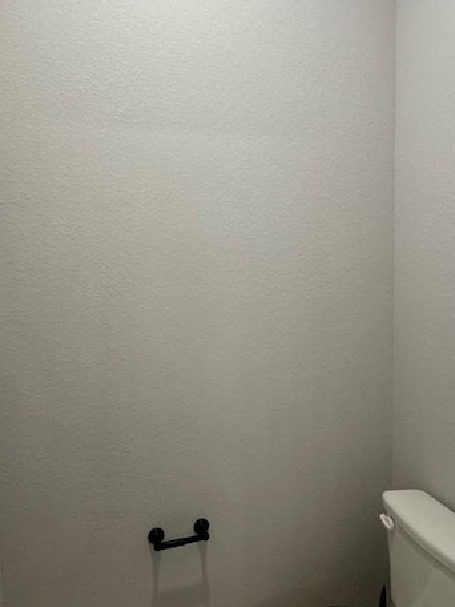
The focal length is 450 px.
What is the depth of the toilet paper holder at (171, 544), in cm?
135.1
